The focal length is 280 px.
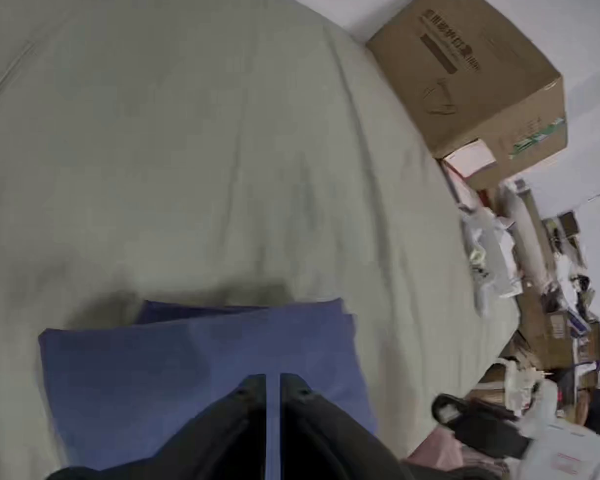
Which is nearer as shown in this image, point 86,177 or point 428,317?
point 86,177

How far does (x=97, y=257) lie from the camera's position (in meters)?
0.156

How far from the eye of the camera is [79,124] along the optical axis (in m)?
0.178

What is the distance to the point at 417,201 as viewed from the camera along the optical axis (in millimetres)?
515

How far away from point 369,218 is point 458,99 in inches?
24.99

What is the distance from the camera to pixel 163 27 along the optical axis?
290mm

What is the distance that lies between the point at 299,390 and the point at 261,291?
0.471 ft

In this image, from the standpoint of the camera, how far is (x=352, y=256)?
31.8cm

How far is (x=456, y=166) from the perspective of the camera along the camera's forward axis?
0.835 meters

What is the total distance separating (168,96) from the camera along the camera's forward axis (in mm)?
248

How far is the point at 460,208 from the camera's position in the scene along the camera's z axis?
735 millimetres

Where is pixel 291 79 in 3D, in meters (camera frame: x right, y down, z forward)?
(-0.010, -0.262, 0.411)

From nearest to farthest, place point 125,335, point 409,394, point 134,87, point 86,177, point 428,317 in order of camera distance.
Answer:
point 125,335
point 86,177
point 134,87
point 409,394
point 428,317

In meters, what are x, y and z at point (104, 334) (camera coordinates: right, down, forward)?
(-0.098, 0.047, 0.113)

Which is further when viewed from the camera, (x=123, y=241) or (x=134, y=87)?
(x=134, y=87)

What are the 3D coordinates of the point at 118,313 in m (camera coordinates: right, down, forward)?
(-0.118, 0.047, 0.153)

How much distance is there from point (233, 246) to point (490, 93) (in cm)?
83.1

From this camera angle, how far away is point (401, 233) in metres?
0.419

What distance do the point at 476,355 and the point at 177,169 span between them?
61.4 centimetres

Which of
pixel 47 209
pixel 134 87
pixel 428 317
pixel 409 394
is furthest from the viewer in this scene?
pixel 428 317

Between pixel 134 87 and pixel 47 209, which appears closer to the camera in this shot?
pixel 47 209

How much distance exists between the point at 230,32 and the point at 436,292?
0.551 meters

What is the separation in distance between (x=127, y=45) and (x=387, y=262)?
1.408 feet
